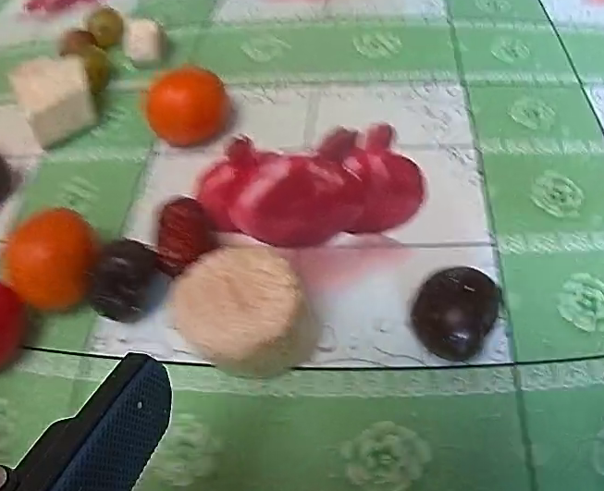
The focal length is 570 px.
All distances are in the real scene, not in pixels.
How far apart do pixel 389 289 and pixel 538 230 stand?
58 mm

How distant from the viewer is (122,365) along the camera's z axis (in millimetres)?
109

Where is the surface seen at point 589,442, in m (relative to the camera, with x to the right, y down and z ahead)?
(0.077, 0.057, 0.136)

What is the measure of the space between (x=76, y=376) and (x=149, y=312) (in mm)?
34

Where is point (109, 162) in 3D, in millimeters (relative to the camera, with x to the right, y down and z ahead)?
(-85, -34, 236)

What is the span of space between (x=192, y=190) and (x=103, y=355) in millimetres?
75

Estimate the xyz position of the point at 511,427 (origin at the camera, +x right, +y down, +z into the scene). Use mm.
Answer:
(56, 52, 144)

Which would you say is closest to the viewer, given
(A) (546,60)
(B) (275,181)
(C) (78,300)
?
(C) (78,300)

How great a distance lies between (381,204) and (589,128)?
0.100 meters

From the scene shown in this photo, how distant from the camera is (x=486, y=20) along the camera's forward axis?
0.278 metres

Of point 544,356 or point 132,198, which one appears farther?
point 132,198

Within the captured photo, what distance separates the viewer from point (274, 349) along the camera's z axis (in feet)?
0.492

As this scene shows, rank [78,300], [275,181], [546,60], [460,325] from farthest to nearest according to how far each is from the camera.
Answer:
[546,60]
[275,181]
[78,300]
[460,325]

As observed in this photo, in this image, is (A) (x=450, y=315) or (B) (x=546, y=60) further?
(B) (x=546, y=60)

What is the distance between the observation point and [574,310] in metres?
0.165

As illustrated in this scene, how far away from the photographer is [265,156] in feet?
0.745

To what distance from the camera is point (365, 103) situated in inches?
9.54

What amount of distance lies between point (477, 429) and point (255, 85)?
0.183m

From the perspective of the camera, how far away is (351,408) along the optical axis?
0.514ft

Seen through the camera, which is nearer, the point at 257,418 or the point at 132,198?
the point at 257,418

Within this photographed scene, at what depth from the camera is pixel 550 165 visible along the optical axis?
205mm

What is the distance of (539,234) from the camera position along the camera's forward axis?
18.5 centimetres

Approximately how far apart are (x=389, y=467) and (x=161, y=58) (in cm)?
22.5
